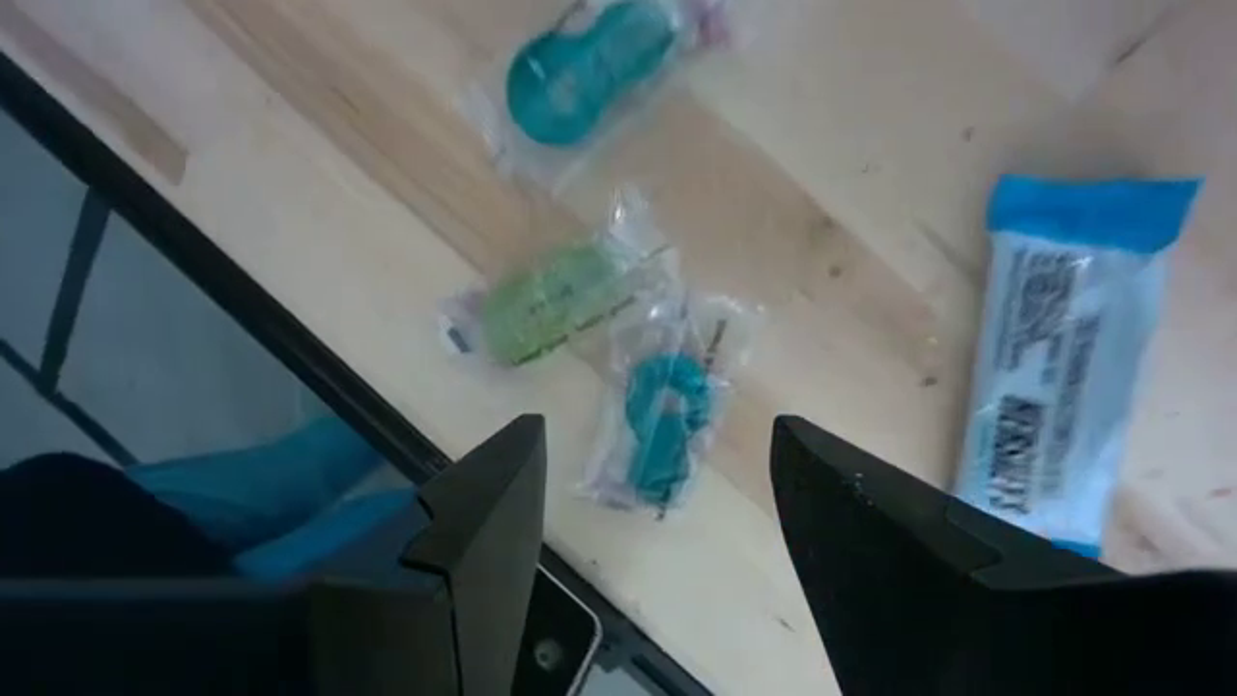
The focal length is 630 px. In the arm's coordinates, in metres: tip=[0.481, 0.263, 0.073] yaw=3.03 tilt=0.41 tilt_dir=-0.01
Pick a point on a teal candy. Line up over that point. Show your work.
Teal candy: pixel (667, 374)
Where the gripper would land: (754, 329)
Gap right in the picture ~ -0.022 m
Gap up in the picture ~ -0.014 m
Picture right, in the arm's axes = (cos(yaw), sin(yaw)) = (cos(3.03), sin(3.03)) = (-0.994, 0.111)
Picture up, in the arm's axes = (-sin(yaw), cos(yaw)) = (-0.111, -0.994)
Move = gap right * picture right + gap up * picture up = -0.022 * (-0.994, 0.111) + (-0.014) * (-0.111, -0.994) = (0.023, 0.011) m
Target = tip + move = (0.481, 0.263) + (0.023, 0.011) = (0.504, 0.274) m
Distance to move = sqrt(0.023**2 + 0.011**2) = 0.025 m
Already lined up (within 0.02 m)? 0.025 >= 0.02, so no
